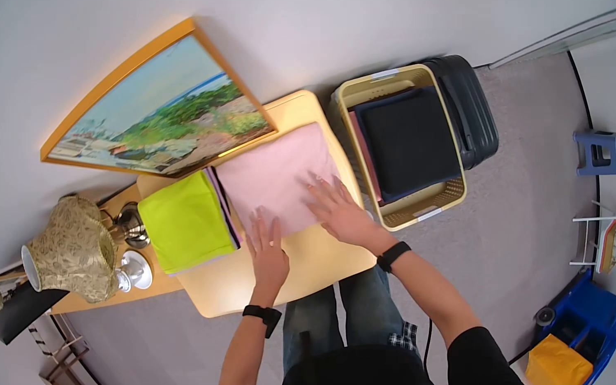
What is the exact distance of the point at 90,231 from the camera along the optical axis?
1.383 feet

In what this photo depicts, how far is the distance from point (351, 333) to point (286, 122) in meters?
0.572

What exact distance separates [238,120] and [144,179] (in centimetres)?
39.8

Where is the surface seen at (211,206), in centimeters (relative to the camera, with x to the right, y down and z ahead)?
(-21.5, 3.0, 53.8)

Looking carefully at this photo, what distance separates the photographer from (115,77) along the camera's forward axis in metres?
0.190

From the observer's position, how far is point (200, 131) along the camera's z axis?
0.421 metres

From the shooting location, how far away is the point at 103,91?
19.4 cm

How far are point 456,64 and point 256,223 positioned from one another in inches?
28.45

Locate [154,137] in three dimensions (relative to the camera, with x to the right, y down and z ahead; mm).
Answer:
(-255, -92, 359)

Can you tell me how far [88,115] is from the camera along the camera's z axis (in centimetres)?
20.9

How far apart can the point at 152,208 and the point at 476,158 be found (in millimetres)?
884

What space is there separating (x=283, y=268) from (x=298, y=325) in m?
0.204

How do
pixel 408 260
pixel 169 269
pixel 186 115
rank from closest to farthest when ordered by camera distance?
pixel 186 115, pixel 408 260, pixel 169 269

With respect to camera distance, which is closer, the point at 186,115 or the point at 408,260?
the point at 186,115

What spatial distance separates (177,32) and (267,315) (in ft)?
1.587

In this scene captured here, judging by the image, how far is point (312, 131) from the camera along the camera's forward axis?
0.571 m

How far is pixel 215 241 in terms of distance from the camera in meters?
0.535

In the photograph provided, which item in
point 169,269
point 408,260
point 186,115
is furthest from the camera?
point 169,269

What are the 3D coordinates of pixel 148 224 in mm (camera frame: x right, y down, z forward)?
(-405, 82, 547)

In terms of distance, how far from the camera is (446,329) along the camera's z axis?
1.010 ft

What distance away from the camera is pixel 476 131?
58.5 cm
